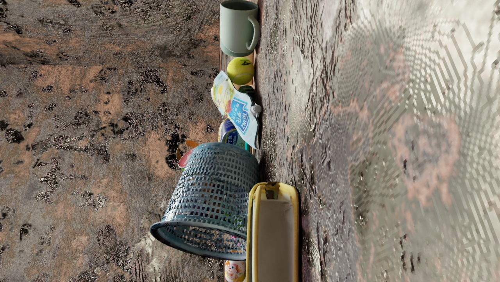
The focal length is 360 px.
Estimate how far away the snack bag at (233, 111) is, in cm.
80.5
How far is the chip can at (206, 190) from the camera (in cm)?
90.5
